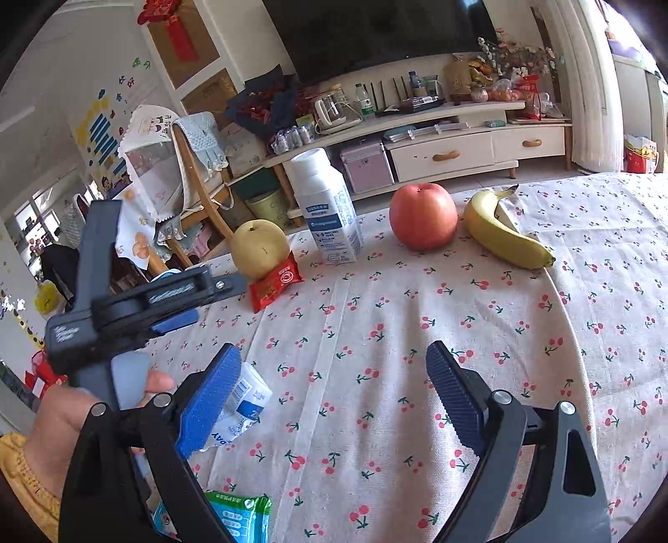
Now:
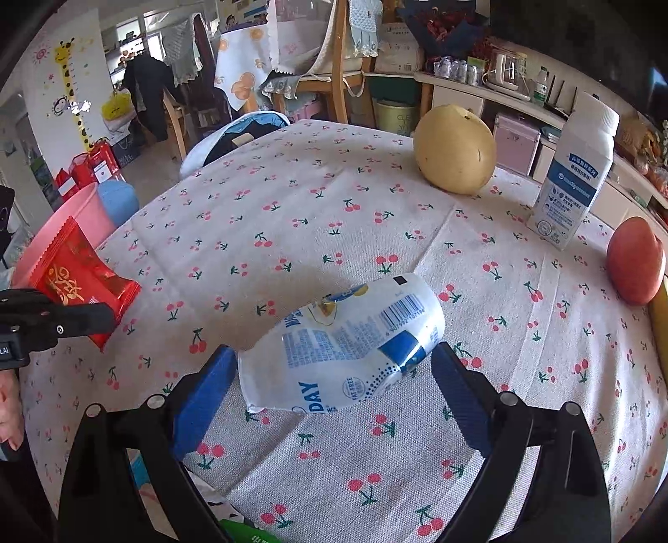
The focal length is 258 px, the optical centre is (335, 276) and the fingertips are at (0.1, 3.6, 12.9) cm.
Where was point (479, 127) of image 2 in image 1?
[260, 231]
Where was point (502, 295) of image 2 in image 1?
[304, 325]
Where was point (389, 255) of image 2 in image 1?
[241, 340]
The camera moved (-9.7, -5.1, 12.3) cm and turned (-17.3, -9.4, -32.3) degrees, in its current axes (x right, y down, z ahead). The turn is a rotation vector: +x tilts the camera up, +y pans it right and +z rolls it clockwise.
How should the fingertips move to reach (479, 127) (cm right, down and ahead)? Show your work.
Match in image 1: (260, 231)
Lens distortion: too large to triangulate
Depth ≈ 16.3 cm
Right of the camera ≈ 11.9 cm
Down from the camera ≈ -12.4 cm
From the fingertips = (right, down, depth) − fingertips = (11.9, -12.4, 16.3) − (0.1, 3.6, 12.9) = (11.8, -16.0, 3.4) cm
Is that point where the fingertips would close? no
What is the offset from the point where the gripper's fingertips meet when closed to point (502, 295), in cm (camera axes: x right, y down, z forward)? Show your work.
Match in image 1: (304, 325)
Lens distortion: too large to triangulate
Depth ≈ 13.8 cm
Right of the camera ≈ 10.5 cm
Down from the camera ≈ 1.2 cm
From the fingertips = (right, down, depth) − fingertips = (10.5, 1.2, 13.8) − (0.1, 3.6, 12.9) = (10.4, -2.4, 0.9) cm
Is that point where the fingertips would close? no
